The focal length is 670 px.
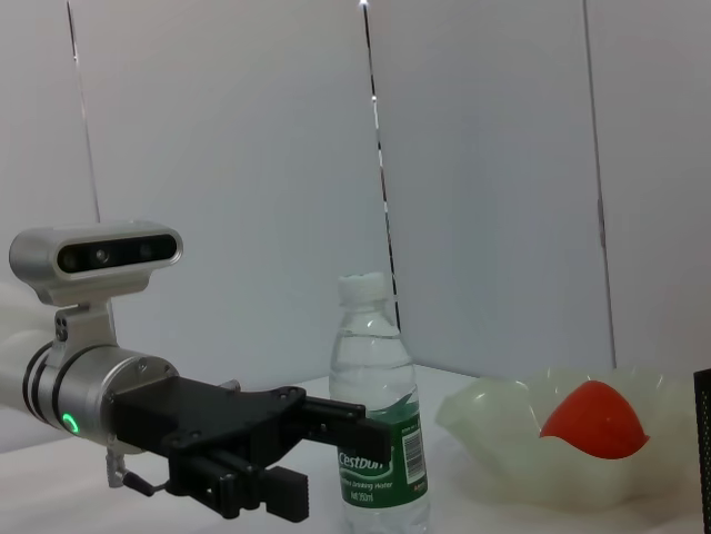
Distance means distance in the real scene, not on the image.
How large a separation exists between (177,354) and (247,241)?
17.3 centimetres

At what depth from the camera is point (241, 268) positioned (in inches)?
35.69

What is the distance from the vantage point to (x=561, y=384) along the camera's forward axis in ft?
2.038

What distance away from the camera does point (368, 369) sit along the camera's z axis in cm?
44.2

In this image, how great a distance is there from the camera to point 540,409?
1.991ft

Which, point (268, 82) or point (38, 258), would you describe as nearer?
point (38, 258)

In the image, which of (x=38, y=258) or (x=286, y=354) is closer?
(x=38, y=258)

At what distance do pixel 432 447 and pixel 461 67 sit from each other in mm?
456

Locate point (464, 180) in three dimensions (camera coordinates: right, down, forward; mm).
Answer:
(127, -109, 839)

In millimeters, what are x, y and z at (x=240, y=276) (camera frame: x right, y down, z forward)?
(-165, 11, 906)

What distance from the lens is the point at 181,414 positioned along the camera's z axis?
338 mm

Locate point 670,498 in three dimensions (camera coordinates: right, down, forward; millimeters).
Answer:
(213, 159, 470)

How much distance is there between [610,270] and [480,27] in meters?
0.324

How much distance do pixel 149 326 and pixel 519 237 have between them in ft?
1.536

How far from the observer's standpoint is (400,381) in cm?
44.6

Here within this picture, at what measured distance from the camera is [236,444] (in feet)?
1.054

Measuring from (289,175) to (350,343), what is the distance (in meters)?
0.526

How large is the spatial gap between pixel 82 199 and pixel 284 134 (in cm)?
27.7

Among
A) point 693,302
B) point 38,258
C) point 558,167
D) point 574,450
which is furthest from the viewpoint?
point 558,167

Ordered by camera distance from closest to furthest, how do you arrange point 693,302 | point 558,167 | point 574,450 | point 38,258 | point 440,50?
point 38,258 < point 574,450 < point 693,302 < point 558,167 < point 440,50

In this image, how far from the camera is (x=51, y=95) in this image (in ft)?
2.580

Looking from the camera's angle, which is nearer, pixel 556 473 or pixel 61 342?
pixel 61 342

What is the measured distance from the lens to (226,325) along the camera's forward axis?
899 mm
